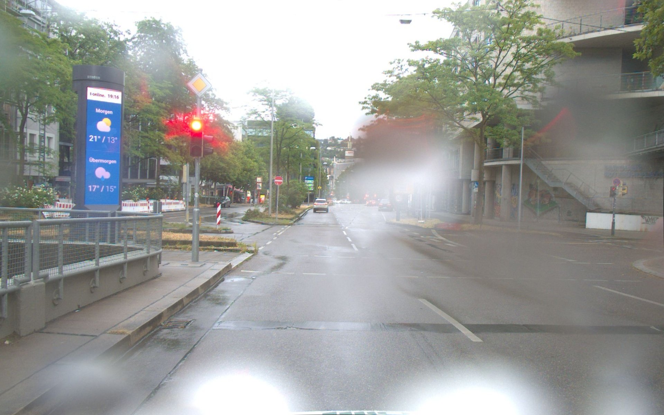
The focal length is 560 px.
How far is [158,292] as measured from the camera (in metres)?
8.55

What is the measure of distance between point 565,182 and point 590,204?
3048mm

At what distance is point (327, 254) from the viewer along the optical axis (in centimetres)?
1705

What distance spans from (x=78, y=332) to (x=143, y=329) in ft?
2.15

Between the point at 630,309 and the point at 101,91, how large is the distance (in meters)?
14.7

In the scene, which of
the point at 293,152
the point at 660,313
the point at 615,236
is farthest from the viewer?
the point at 293,152

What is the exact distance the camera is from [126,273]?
27.5 feet

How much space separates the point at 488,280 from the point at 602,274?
11.4 ft

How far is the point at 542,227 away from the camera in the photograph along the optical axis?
121ft

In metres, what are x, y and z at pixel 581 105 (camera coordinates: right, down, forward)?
(18.22, -7.02, 41.68)

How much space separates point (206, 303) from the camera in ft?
28.6

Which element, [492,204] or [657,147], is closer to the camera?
[657,147]

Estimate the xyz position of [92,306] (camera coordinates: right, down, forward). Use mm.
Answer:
(-3173, 1262, 7227)

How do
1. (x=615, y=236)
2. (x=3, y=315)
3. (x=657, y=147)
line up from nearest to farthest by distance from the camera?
(x=3, y=315), (x=615, y=236), (x=657, y=147)

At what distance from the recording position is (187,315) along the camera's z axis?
7770 millimetres

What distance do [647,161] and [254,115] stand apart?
3054 centimetres

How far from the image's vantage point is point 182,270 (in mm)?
11021

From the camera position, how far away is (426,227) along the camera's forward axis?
36.5 metres

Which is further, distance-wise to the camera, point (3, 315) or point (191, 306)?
point (191, 306)

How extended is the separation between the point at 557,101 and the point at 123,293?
3909cm

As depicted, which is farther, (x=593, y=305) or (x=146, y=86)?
(x=146, y=86)

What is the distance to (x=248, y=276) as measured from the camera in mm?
11484

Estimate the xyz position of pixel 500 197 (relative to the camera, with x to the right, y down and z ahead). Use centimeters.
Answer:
(1477, -58, 5062)
